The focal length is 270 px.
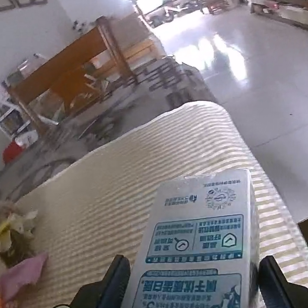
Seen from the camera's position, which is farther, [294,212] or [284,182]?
[284,182]

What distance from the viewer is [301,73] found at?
1.70 m

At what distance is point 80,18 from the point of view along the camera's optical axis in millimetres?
3262

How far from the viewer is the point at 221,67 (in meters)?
2.38

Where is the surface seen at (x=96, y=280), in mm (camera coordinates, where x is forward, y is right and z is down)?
(277, -70, 141)

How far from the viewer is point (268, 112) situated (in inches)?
61.16

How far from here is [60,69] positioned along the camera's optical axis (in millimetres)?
815

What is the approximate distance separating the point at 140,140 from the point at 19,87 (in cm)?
62.7

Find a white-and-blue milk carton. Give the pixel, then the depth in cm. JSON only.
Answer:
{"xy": [193, 294], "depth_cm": 8.6}

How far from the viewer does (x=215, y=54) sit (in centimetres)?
273.1

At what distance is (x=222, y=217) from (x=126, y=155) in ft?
1.12

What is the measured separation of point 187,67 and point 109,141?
27.0 centimetres

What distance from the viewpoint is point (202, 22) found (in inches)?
161.29

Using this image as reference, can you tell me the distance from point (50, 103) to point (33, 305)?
0.75 meters

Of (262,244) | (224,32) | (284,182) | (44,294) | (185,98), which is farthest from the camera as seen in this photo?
(224,32)

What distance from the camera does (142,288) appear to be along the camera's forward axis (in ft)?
0.32

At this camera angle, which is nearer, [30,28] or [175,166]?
[175,166]

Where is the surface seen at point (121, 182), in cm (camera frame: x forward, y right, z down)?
(38.7, -4.8, 4.1)
